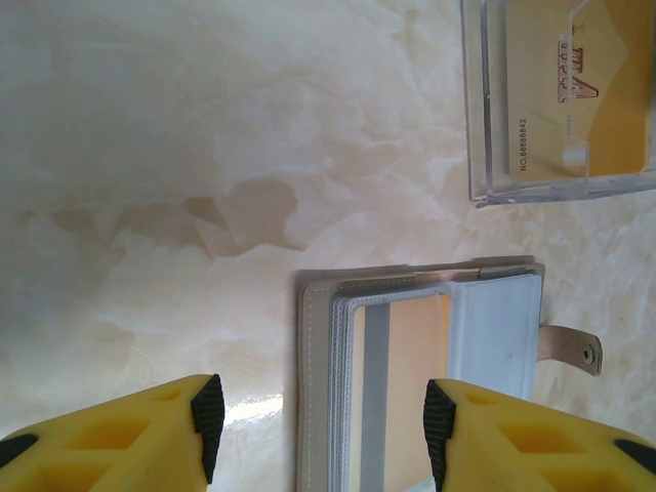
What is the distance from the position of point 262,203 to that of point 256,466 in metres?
0.098

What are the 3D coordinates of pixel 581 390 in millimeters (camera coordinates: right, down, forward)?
(184, 99, 281)

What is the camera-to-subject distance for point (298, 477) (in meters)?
0.160

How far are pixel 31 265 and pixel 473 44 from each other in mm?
200

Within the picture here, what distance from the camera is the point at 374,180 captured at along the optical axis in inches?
6.60

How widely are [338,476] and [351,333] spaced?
0.059m

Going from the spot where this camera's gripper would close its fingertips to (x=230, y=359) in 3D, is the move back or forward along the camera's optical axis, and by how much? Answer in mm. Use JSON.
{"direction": "forward", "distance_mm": 47}

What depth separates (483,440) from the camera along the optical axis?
0.063 meters

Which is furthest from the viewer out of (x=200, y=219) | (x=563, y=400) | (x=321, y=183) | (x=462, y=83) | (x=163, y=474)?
(x=563, y=400)

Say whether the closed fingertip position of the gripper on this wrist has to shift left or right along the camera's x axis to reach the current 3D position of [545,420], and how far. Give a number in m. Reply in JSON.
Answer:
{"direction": "right", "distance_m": 0.038}

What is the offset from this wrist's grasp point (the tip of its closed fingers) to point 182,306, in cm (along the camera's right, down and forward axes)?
(-4.6, -1.6, 3.7)

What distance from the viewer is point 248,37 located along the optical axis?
134mm

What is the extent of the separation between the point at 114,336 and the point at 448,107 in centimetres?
16.6

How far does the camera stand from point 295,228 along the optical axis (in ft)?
0.492

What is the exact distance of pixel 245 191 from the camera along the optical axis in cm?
13.9

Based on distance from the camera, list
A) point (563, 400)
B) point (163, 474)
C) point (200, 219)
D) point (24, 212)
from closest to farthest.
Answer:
1. point (163, 474)
2. point (24, 212)
3. point (200, 219)
4. point (563, 400)

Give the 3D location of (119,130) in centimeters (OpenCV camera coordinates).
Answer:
(-5.9, -3.5, 11.7)

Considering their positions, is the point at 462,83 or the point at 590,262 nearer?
the point at 462,83

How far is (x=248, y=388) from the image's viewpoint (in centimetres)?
14.6

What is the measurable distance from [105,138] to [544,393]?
277 millimetres

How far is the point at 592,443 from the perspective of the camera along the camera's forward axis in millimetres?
62

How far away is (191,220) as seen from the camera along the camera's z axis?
5.12 inches

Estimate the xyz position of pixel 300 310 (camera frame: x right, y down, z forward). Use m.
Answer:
(-0.008, 0.023, 0.154)

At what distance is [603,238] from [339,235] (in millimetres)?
221

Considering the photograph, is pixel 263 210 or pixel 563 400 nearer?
pixel 263 210

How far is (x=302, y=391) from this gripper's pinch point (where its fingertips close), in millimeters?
66

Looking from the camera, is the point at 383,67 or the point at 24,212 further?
the point at 383,67
